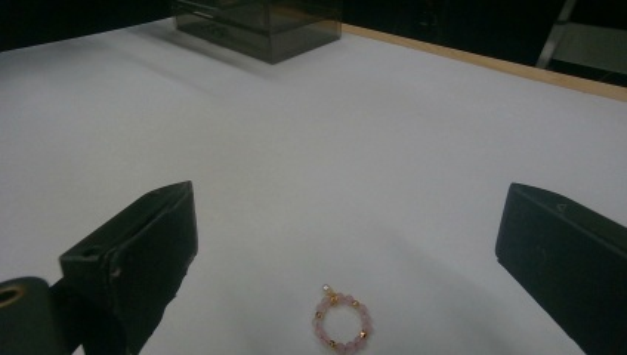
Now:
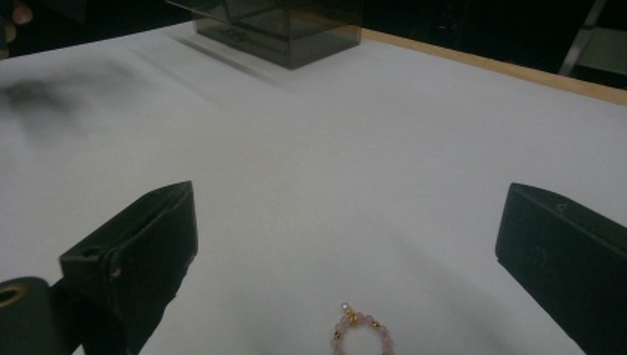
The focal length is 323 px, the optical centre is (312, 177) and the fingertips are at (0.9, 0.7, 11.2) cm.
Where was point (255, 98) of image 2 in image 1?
[237, 92]
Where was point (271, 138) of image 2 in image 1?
[254, 131]
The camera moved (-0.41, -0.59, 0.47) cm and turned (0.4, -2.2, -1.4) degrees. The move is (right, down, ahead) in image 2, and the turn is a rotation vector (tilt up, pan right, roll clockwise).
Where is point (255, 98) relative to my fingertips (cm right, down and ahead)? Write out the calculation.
Match in image 1: (237, 92)
Lens distortion: small
Without the rotation = (237, 92) rotated by (-0.4, 2.2, 1.4) degrees = (252, 93)
Parallax in y = 93 - 98 = -5 px, too small to triangulate
Estimated depth ≈ 33.1 cm
Right of the camera ≈ -6.0 cm
Down from the camera ≈ -8.1 cm
From the fingertips = (right, down, depth) - fingertips = (-6.0, -8.1, 33.1) - (0.9, 0.7, 11.2) = (-6.9, -8.8, 21.9) cm
Would closing now pinch that exact spot? no
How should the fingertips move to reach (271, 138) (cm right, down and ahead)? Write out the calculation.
Match in image 1: (254, 131)
Lens distortion: small
Without the rotation = (254, 131) rotated by (-0.4, 2.2, 1.4) degrees = (268, 132)
Parallax in y = 132 - 138 = -6 px, too small to triangulate
Estimated depth ≈ 27.2 cm
Right of the camera = (x - centre x) × depth / focal length = (271 - 312) × 27.2 / 323 = -3.5 cm
Down from the camera = (y - centre y) × depth / focal length = (138 - 177) × 27.2 / 323 = -3.3 cm
From the fingertips = (right, down, depth) - fingertips = (-3.5, -3.3, 27.2) - (0.9, 0.7, 11.2) = (-4.4, -4.0, 16.0) cm
Would closing now pinch that exact spot? no
